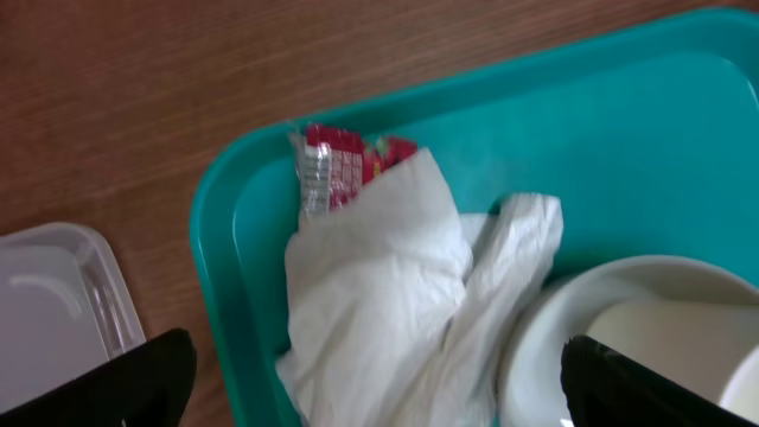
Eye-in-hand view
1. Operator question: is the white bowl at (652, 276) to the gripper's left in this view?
No.
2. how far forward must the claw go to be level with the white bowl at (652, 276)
5.8 centimeters in the pointing direction.
